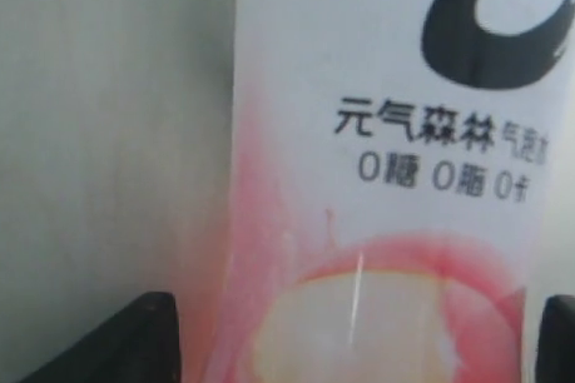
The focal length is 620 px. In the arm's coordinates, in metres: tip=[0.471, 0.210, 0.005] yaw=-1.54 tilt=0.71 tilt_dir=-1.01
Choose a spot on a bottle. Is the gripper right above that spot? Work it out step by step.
Bottle: pixel (407, 28)
Where the gripper would land: (365, 340)
Offset right in the picture ≈ -0.014 m (measured in the arm's xy plane; from this camera angle, the point appears right of the landing spot)
Offset up in the picture ≈ 0.054 m
Picture right, in the arm's axes = (cos(yaw), sin(yaw)) = (cos(-1.54), sin(-1.54)) = (0.031, -1.000)
Picture up, in the arm's axes = (-sin(yaw), cos(yaw)) = (1.000, 0.031)
Move = offset right × picture right + offset up × picture up = -0.014 × (0.031, -1.000) + 0.054 × (1.000, 0.031) = (0.054, 0.016) m
Target = tip + move = (0.471, 0.210) + (0.054, 0.016) = (0.525, 0.226) m
Distance to move = √(0.054² + 0.016²) = 0.056 m
Lined up (within 0.02 m)? 0.056 ≥ 0.02, so no
